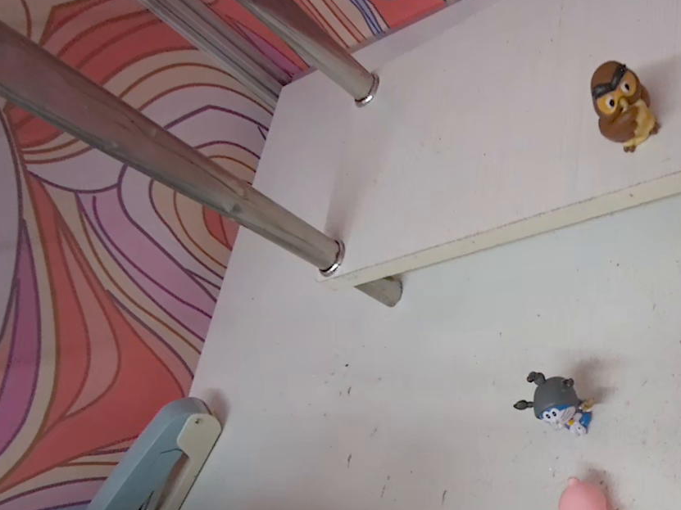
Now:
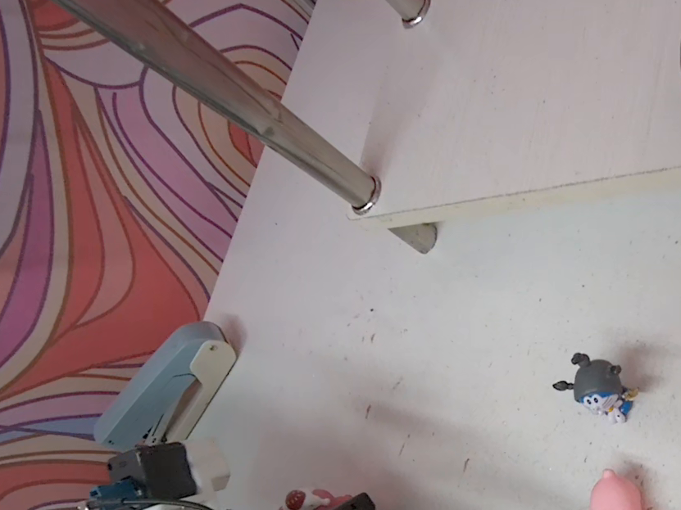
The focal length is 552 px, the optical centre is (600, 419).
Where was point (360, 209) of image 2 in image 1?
[327, 271]
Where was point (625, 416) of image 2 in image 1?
[586, 427]
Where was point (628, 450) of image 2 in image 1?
[592, 459]
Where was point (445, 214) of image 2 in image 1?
[405, 265]
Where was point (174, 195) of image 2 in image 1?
[155, 284]
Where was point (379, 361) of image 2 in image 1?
[356, 412]
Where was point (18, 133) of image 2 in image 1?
[4, 242]
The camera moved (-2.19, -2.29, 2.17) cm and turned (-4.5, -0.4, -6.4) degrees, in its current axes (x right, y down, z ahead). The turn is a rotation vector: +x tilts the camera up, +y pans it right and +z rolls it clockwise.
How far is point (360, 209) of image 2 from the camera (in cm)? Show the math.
Same point in image 1: (327, 271)
Lens distortion: small, but non-square pixels can throw off triangulation
Depth by eye ~ 42.9 cm
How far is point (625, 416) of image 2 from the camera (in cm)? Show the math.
Same point in image 1: (586, 427)
Lens distortion: small
Corrected for the turn = (586, 427) rotated by (4.5, 0.4, 6.4) degrees = (591, 382)
Disparity in x = 591 - 625 = -34 px
Pixels from centre = 591 - 600 = -9 px
Depth = (focal length * move right - pixels from centre * move ahead) / disparity = (552 * (-2.19) - (-9) * 2.17) / (-34) = (-1208.88 - (-19.53)) / (-34) = -1189.35 / (-34) = 35.0 cm
